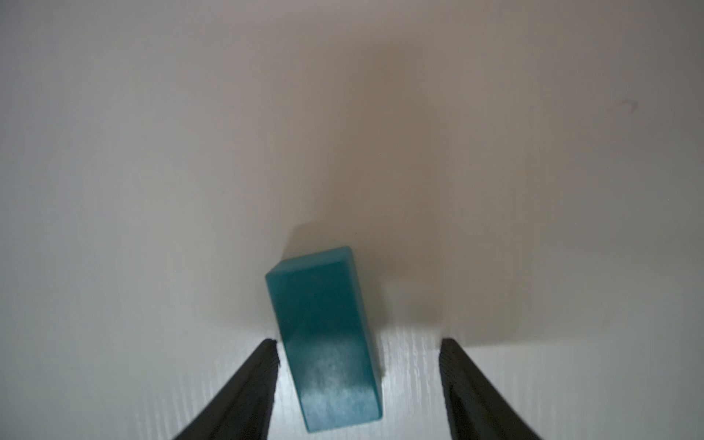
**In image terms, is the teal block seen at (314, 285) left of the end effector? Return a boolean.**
True

